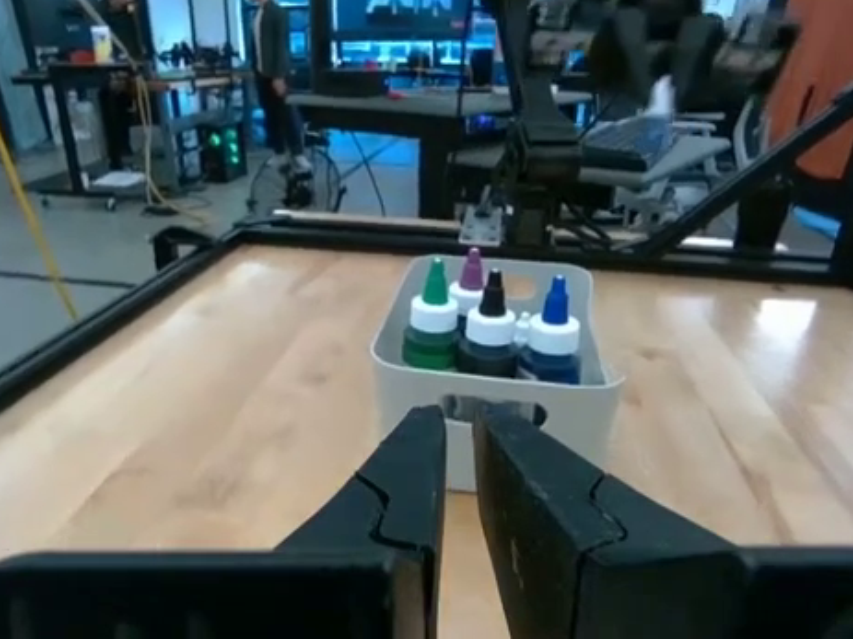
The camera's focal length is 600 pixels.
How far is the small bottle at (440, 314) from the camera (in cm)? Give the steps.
True size ~ 2.8 cm
Edges: (410, 310), (458, 317)
Apparent size = sqrt((458 - 410)**2 + (317 - 310)**2) = 49 px
Depth = focal length * true size / apparent size = 600 * 2.8 / 49 = 34.3 cm
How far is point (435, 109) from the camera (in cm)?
112.6
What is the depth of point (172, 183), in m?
4.76
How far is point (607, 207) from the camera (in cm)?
100.4
